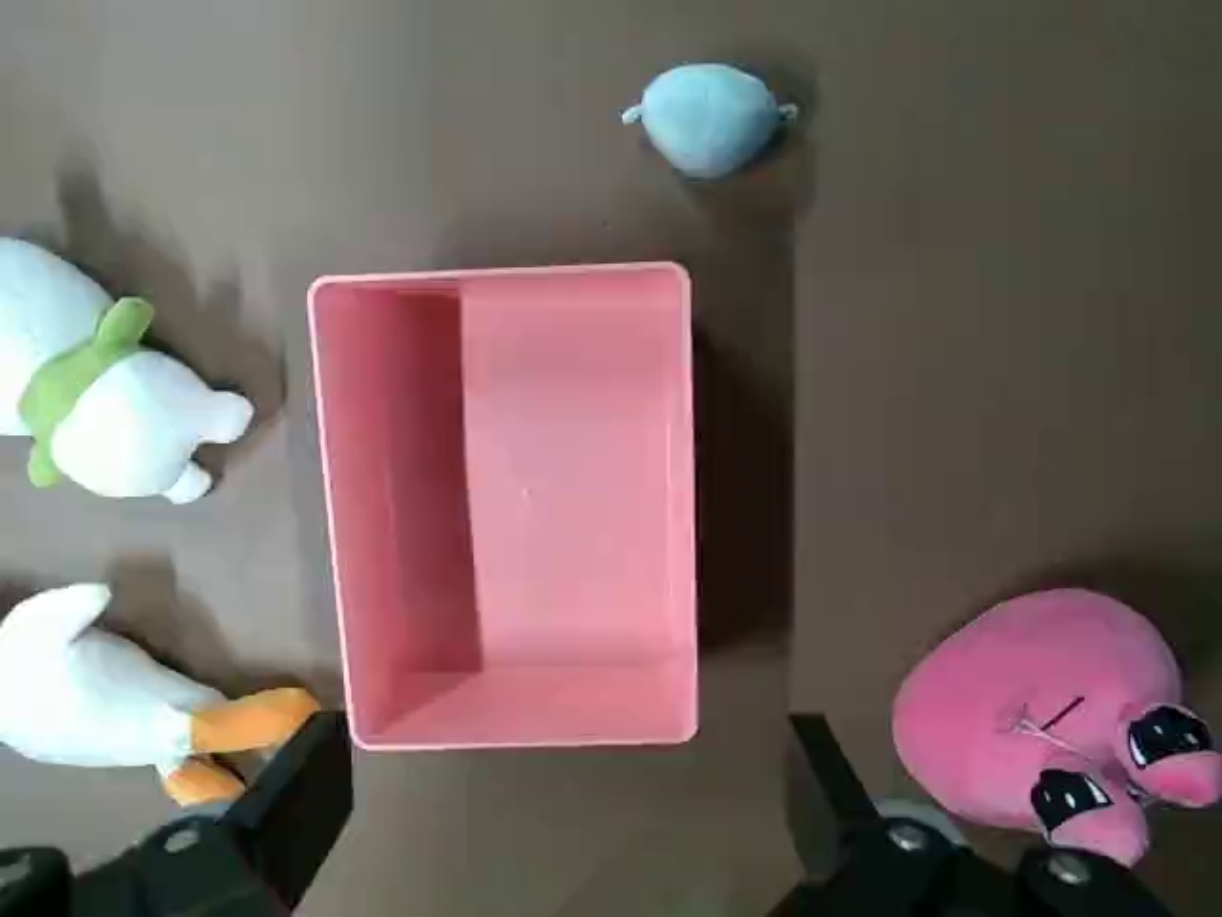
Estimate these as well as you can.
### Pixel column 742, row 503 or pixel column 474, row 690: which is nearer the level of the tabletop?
pixel column 742, row 503

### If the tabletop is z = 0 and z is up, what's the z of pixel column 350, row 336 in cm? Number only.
6.4

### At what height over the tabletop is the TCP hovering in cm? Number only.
42.5

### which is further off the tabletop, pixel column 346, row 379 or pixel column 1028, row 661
pixel column 1028, row 661

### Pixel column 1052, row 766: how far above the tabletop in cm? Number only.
15.1

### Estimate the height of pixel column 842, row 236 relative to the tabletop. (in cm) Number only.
0.0

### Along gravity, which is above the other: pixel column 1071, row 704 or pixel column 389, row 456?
pixel column 1071, row 704

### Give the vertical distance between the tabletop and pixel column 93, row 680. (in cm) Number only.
5.9

